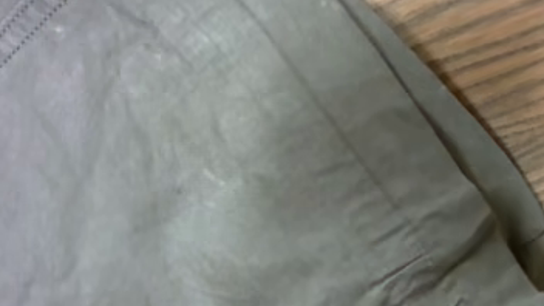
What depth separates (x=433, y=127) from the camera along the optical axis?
0.594ft

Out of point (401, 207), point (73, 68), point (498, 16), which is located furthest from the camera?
point (73, 68)

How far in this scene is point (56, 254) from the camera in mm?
249

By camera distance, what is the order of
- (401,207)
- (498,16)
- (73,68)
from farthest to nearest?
(73,68) → (401,207) → (498,16)

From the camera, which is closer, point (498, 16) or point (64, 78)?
point (498, 16)

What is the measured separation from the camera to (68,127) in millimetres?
225

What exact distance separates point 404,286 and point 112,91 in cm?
14.2

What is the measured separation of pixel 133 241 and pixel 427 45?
15.3cm

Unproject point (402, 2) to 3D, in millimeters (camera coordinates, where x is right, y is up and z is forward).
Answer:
(46, 53, 172)

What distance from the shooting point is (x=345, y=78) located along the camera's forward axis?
18.6 cm

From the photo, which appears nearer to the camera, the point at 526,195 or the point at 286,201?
the point at 526,195

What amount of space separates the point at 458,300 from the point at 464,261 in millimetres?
17

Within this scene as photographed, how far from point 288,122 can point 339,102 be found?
22 mm

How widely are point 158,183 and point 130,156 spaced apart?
0.02 metres

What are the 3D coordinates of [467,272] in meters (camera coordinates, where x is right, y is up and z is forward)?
(0.078, -0.048, 0.188)

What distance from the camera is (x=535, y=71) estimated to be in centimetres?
16.5

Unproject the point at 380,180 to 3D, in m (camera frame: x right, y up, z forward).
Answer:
(0.043, -0.011, 0.193)

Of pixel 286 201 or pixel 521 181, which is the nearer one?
pixel 521 181

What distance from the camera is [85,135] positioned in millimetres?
224

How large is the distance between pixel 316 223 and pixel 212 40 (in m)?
0.08

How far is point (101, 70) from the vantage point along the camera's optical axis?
0.698 ft

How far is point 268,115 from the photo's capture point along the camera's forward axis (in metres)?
0.20

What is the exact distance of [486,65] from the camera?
0.17 meters
